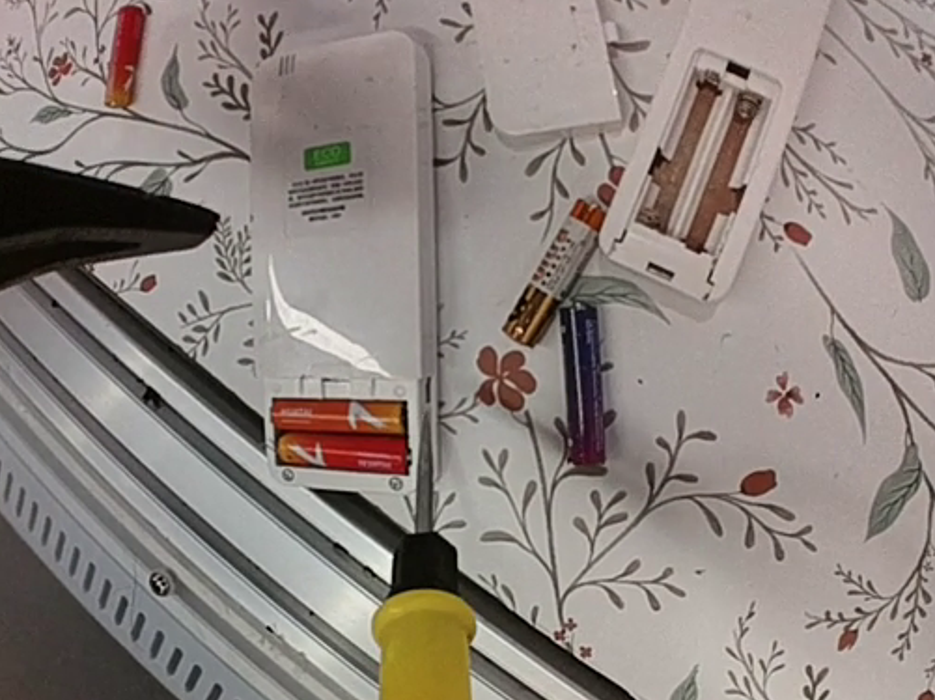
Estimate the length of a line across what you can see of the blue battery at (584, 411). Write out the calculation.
True span ≈ 4.5 cm
Endpoints: (579, 303), (588, 470)
Span in pixels = sqrt((588 - 579)^2 + (470 - 303)^2) = 167 px
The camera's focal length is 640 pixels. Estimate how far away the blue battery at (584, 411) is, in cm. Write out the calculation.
Depth = focal length * true span / span in pixels = 640 * 4.5 / 167 = 17.2 cm
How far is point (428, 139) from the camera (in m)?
0.169
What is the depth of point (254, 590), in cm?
22.5
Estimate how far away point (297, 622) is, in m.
0.223
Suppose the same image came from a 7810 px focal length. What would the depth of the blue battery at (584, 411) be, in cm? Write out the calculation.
Depth = focal length * true span / span in pixels = 7810 * 4.5 / 167 = 210.4 cm
